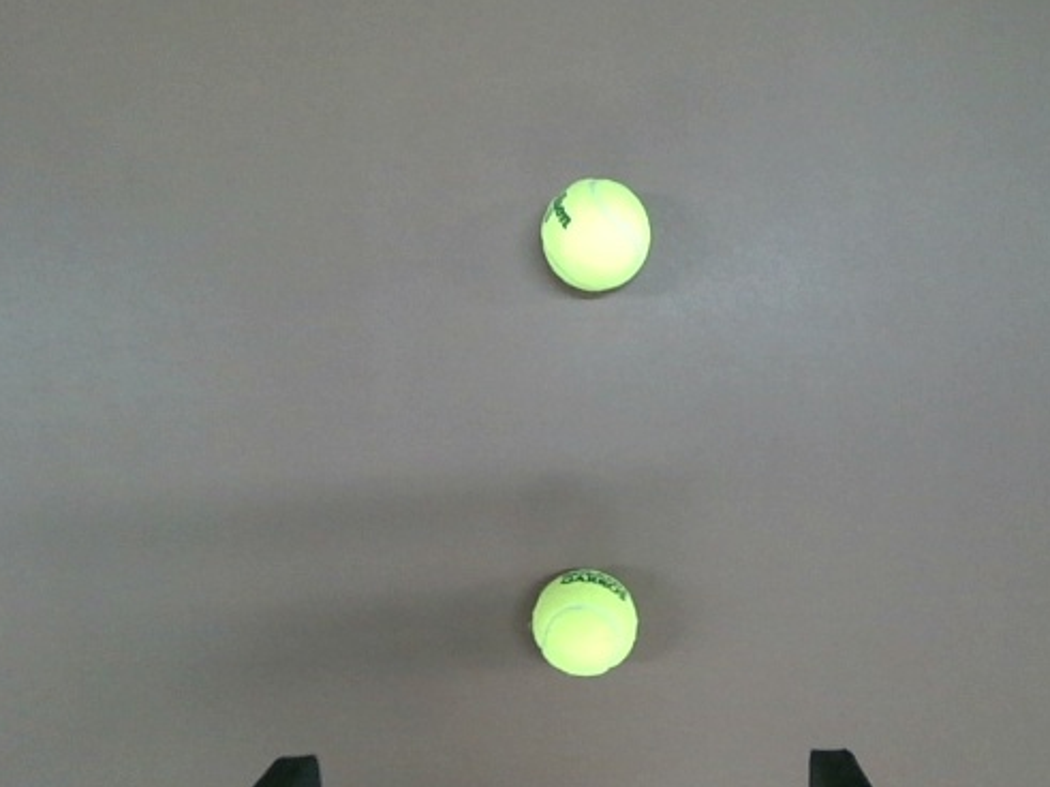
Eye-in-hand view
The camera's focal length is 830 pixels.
Please tell me the depth of the yellow tennis ball at (x=595, y=227) as seen from the camera. Report lengths in centimetres. Round it. Spell it out. -> forty-nine centimetres
narrower than 10 centimetres, the yellow tennis ball at (x=595, y=227)? -> yes
